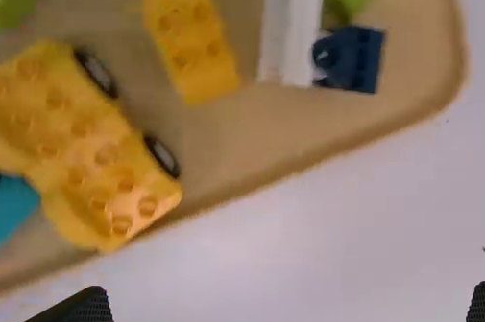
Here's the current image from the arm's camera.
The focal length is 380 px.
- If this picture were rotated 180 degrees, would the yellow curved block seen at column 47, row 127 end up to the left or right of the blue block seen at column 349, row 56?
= right
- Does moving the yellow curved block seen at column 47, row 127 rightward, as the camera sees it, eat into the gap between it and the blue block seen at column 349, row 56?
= yes
